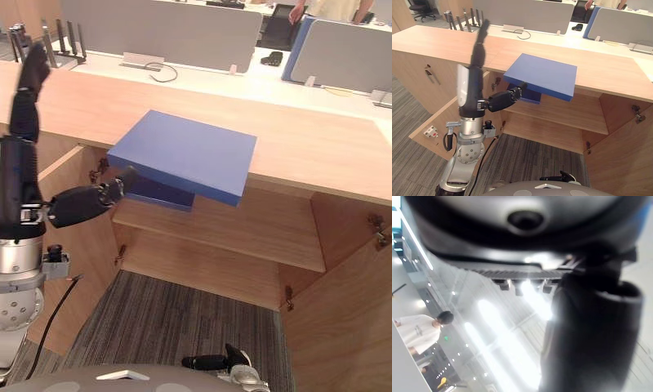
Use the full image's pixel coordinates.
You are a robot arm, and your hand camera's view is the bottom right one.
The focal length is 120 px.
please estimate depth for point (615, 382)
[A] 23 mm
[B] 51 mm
[B]

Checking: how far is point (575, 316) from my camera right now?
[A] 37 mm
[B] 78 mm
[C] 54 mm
[C]

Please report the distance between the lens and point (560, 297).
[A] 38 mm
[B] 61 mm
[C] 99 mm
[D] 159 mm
[B]

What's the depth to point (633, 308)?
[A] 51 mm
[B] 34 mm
[A]

